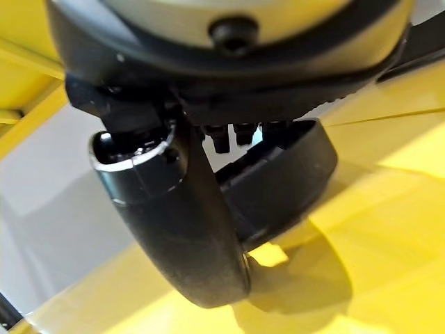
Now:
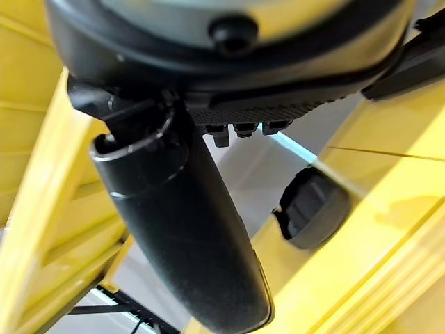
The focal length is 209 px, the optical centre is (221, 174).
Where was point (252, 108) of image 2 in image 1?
on the gripper
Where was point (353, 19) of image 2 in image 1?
on the gripper
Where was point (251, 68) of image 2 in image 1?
on the gripper
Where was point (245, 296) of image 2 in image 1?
on the gripper
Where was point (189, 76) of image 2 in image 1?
on the gripper
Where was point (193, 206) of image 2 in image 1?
on the gripper
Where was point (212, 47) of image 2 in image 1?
on the gripper
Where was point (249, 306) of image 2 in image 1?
on the gripper
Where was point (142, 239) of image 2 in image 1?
on the gripper
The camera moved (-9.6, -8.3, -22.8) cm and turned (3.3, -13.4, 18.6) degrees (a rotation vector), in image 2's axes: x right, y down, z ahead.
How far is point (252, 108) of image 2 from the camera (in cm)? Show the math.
In image 1: it moves with the camera, so can't triangulate
Depth by eye: about 6.7 cm
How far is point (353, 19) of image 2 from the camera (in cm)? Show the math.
In image 1: it moves with the camera, so can't triangulate
Depth by eye: about 4.3 cm
